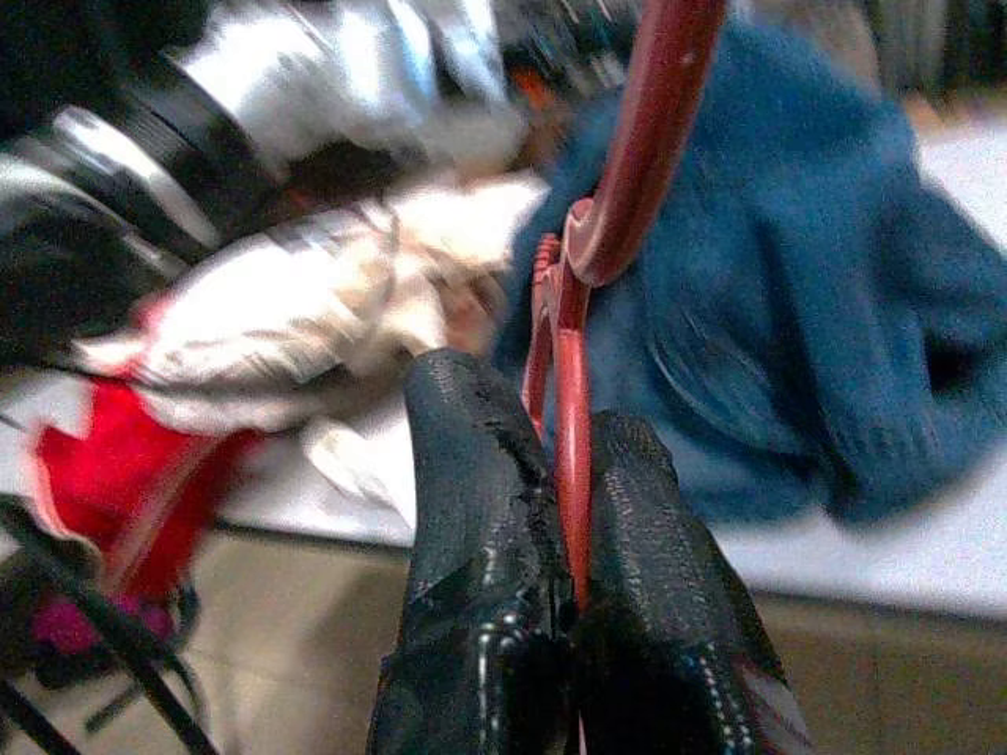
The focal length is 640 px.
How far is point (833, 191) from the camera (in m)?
0.253
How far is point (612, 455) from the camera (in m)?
0.076
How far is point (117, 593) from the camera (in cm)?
39.0
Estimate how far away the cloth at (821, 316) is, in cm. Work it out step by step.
Actual size: about 18.1 cm
Endpoints: (722, 520), (911, 134)
Apparent size = sqrt((911 - 722)^2 + (520 - 134)^2) = 430 px
Depth = focal length * actual size / apparent size = 640 * 18.1 / 430 = 26.9 cm
